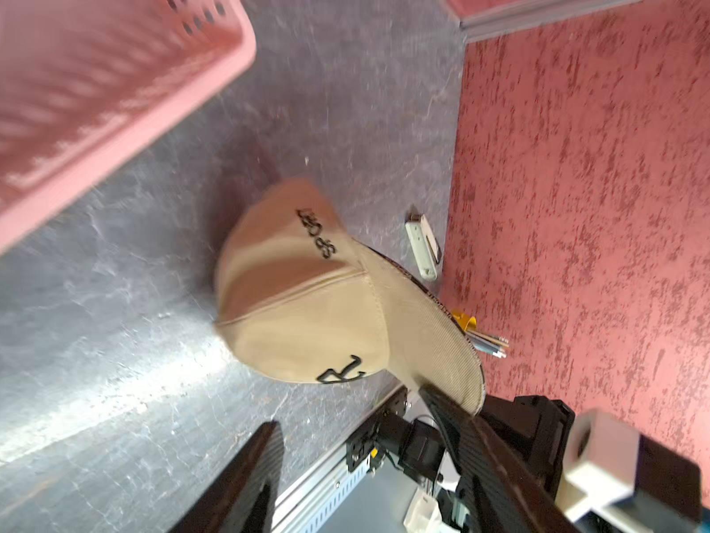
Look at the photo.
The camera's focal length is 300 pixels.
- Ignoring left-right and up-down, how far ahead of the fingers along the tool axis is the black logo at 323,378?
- 11.8 centimetres
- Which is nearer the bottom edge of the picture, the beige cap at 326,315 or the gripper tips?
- The gripper tips
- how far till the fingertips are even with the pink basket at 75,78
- 16.4 centimetres
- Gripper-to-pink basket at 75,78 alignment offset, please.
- Left: 19.5 centimetres and up: 10.1 centimetres
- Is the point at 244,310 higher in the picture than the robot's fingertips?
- Yes
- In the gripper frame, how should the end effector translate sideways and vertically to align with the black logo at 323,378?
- Left: 4.0 centimetres and down: 10.1 centimetres
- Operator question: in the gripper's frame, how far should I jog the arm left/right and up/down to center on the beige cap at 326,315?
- Left: 3.3 centimetres and down: 4.3 centimetres
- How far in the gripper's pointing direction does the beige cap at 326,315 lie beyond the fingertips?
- 11.9 centimetres
